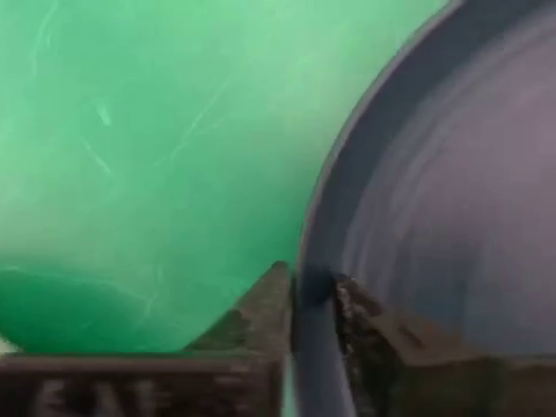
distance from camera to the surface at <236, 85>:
11.8 centimeters
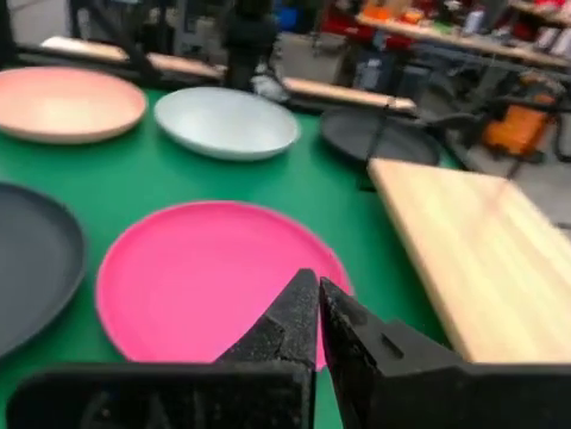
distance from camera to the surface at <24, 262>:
28.6 centimeters
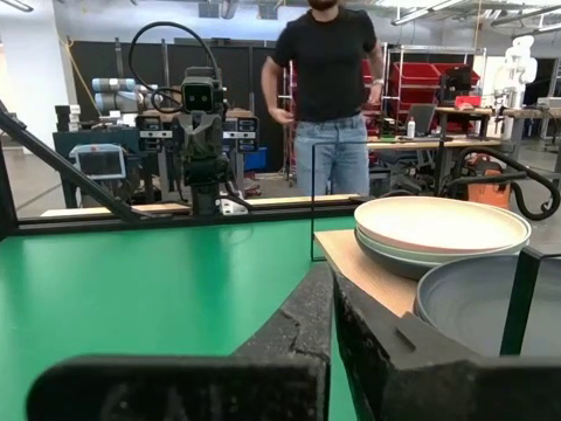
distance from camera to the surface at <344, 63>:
165.7 centimeters
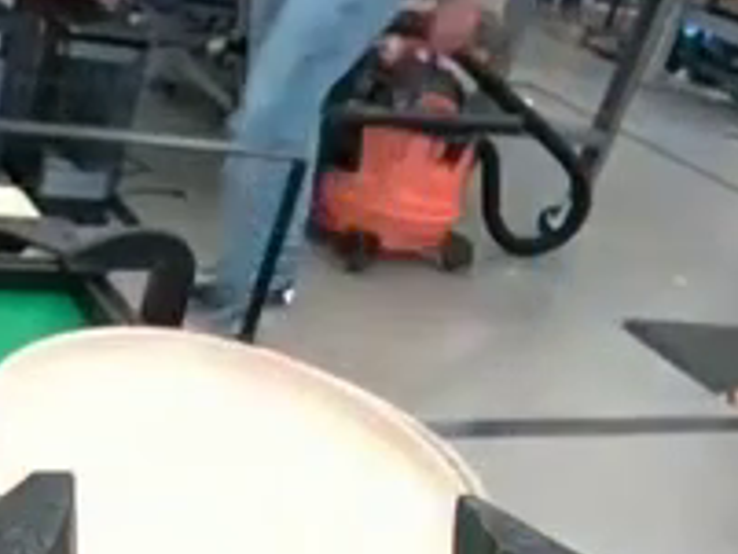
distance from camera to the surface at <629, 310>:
357.0 centimeters
